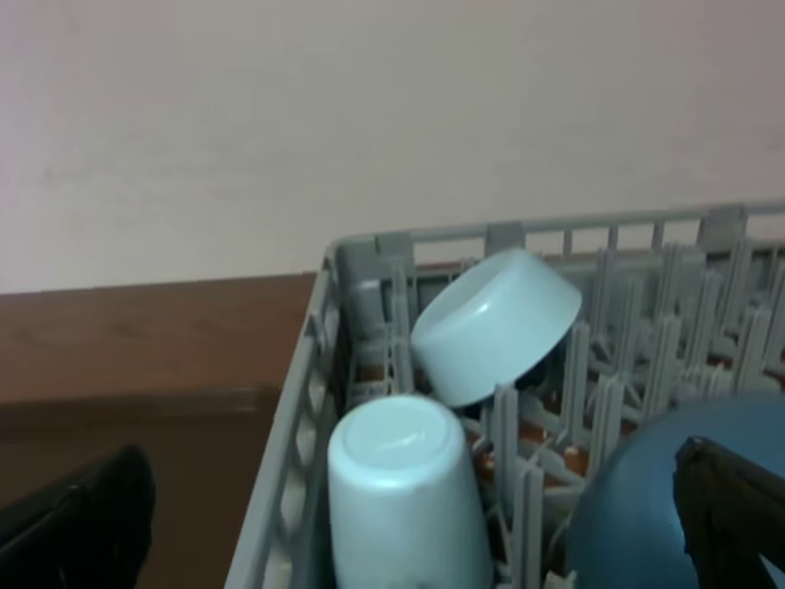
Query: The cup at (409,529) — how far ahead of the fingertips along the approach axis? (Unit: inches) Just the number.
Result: 3.0
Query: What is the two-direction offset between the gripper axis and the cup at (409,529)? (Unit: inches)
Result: 0.1 right, then 3.8 down
